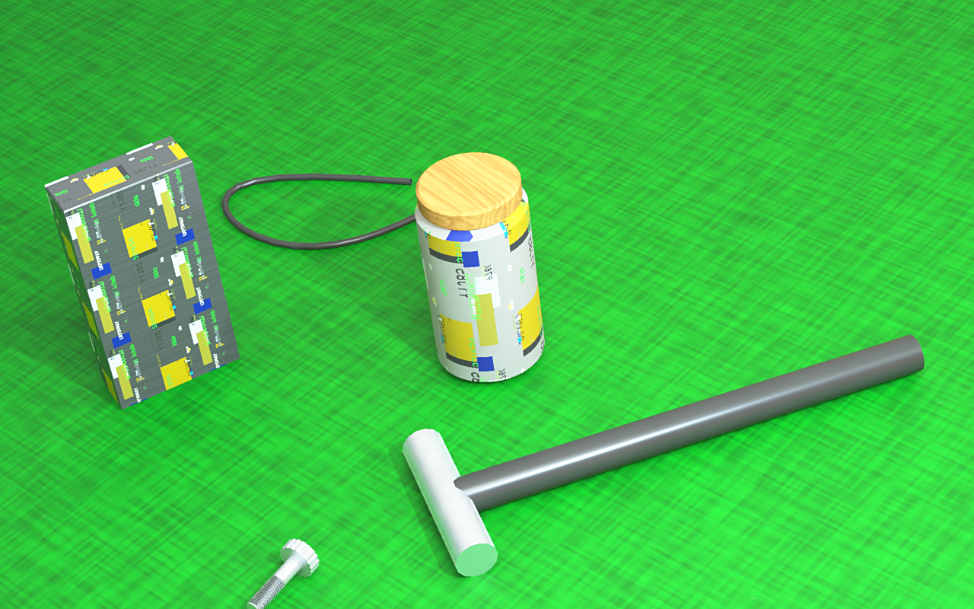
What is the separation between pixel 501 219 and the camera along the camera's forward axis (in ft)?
4.28

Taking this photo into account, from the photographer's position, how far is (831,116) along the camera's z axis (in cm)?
158.1

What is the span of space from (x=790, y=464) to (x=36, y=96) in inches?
29.97

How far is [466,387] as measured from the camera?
1386 millimetres

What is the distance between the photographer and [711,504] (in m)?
1.28

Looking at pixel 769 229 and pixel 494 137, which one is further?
pixel 494 137

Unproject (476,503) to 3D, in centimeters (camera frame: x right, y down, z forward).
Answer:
(-0.6, 12.3, 127.8)

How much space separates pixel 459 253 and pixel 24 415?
333 millimetres

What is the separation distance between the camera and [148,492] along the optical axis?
134.0cm

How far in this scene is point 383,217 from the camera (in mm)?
1543

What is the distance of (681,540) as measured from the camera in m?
1.26

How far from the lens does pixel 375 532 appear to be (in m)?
1.29

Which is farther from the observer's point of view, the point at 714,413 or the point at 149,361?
the point at 149,361

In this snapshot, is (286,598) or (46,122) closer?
(286,598)

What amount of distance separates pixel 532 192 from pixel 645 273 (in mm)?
134

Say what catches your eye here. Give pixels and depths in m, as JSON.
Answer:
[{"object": "jar", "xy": [479, 266], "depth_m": 1.317}, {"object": "bolt", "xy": [293, 565], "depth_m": 1.254}]

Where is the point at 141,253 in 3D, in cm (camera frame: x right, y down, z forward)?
(-22.4, -3.3, 134.5)

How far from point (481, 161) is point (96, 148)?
44.6cm
